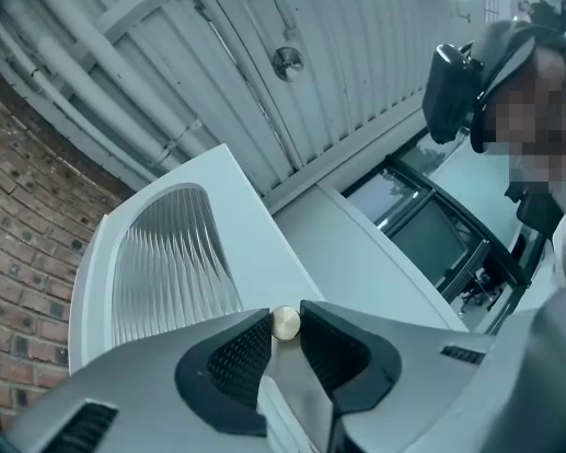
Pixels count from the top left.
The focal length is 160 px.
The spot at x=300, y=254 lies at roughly 4.7 ft from the camera.
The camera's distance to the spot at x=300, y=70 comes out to 2.2 ft.
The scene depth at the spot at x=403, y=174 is 5.5 ft.
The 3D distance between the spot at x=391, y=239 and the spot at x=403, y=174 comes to 2.9 ft.
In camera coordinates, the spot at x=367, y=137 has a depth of 5.4 ft.
